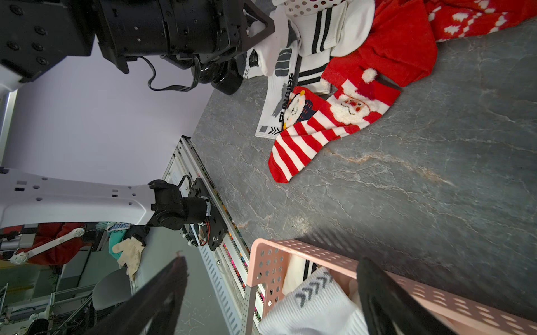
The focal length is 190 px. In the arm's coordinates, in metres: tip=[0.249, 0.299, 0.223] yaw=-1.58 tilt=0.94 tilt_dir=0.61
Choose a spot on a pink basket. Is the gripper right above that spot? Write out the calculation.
Pink basket: pixel (472, 318)
Spot straight below the gripper: (369, 236)
Gap right in the image ≈ 0.079 m
Gap up in the image ≈ -0.042 m
Image right, in the arm's axes = (cos(yaw), sin(yaw)) = (cos(-1.58), sin(-1.58)) = (-0.009, -1.000)
Image up, in the arm's axes = (-sin(yaw), cos(yaw)) = (1.000, -0.009)
Move = gap right · image right + gap up · image up = 0.079 · (-0.009, -1.000) + (-0.042) · (1.000, -0.009) = (-0.043, -0.079) m
Target = tip + move = (0.249, 0.299) + (-0.043, -0.079) = (0.206, 0.220) m
Length of the move = √((-0.043)² + (-0.079)²) = 0.090 m
Lined up (within 0.02 m)? 0.090 ≥ 0.02, so no
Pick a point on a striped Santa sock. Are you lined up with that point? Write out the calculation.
Striped Santa sock: pixel (334, 117)
Spot straight below the gripper: (369, 236)
Gap right in the image ≈ -0.027 m
Gap up in the image ≈ 0.165 m
Image right, in the arm's axes = (cos(yaw), sin(yaw)) = (cos(-1.58), sin(-1.58)) = (-0.009, -1.000)
Image up, in the arm's axes = (-sin(yaw), cos(yaw)) = (1.000, -0.009)
Move = gap right · image right + gap up · image up = -0.027 · (-0.009, -1.000) + 0.165 · (1.000, -0.009) = (0.165, 0.026) m
Target = tip + move = (0.249, 0.299) + (0.165, 0.026) = (0.414, 0.325) m
Length of the move = √(0.165² + 0.026²) = 0.167 m
Lined up (within 0.02 m)? 0.167 ≥ 0.02, so no
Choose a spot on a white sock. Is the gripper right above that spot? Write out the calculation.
White sock: pixel (349, 43)
Spot straight below the gripper: (369, 236)
Gap right in the image ≈ 0.012 m (measured in the arm's xy plane; from this camera angle, the point appears left of the landing spot)
Gap up in the image ≈ 0.260 m
Image right, in the arm's axes = (cos(yaw), sin(yaw)) = (cos(-1.58), sin(-1.58)) = (-0.009, -1.000)
Image up, in the arm's axes = (-sin(yaw), cos(yaw)) = (1.000, -0.009)
Move = gap right · image right + gap up · image up = 0.012 · (-0.009, -1.000) + 0.260 · (1.000, -0.009) = (0.260, -0.014) m
Target = tip + move = (0.249, 0.299) + (0.260, -0.014) = (0.509, 0.285) m
Length of the move = √(0.260² + (-0.014)²) = 0.260 m
Lined up (within 0.02 m)? 0.260 ≥ 0.02, so no
